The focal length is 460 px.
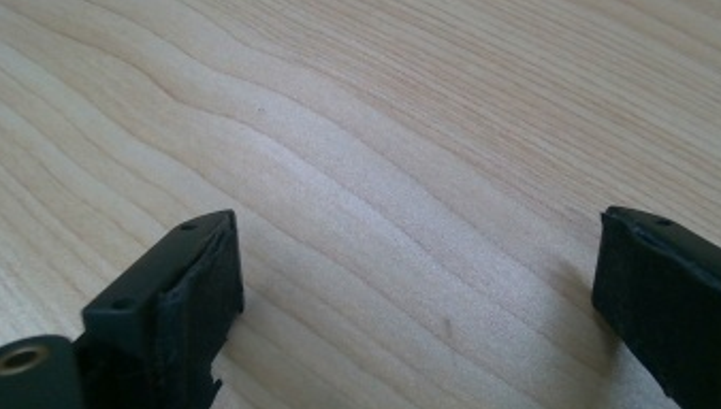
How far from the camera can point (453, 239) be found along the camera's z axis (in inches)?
4.26

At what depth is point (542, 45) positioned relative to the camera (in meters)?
0.137

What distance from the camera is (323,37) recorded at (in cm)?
14.1

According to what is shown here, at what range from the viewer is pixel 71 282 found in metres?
0.106

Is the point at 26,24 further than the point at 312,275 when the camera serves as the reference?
Yes

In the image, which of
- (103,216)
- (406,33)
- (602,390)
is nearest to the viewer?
(602,390)

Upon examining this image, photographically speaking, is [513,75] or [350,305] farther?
[513,75]

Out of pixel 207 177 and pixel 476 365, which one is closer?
pixel 476 365

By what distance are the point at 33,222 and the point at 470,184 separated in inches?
4.20

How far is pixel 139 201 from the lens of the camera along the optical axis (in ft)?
0.378

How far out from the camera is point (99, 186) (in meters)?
0.118

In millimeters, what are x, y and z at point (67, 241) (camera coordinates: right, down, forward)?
(-69, 9, 111)

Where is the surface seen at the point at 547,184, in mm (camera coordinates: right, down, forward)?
(47, -5, 115)

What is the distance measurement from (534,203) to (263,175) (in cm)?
6.8

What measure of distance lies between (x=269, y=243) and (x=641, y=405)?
8.6cm

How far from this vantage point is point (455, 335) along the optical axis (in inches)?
3.85

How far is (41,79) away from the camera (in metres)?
0.134

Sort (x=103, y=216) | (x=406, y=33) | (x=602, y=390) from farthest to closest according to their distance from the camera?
1. (x=406, y=33)
2. (x=103, y=216)
3. (x=602, y=390)

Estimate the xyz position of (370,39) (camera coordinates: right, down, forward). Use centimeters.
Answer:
(0.3, -5.0, 14.0)

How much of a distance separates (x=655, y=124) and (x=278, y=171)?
102 millimetres

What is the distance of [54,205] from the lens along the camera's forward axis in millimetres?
115

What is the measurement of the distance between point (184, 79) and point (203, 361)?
89 millimetres

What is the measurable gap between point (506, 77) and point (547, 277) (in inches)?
2.38
